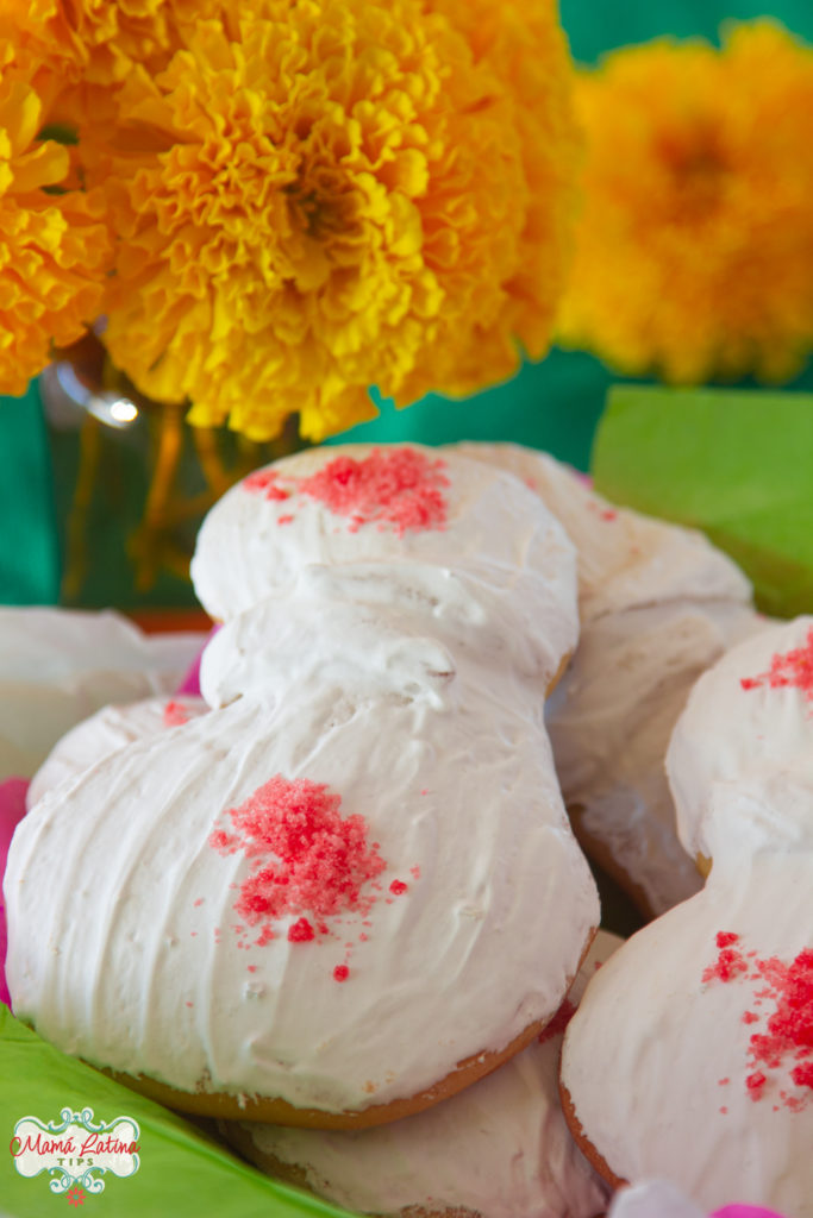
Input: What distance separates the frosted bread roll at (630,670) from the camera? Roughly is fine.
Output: 0.32 meters.
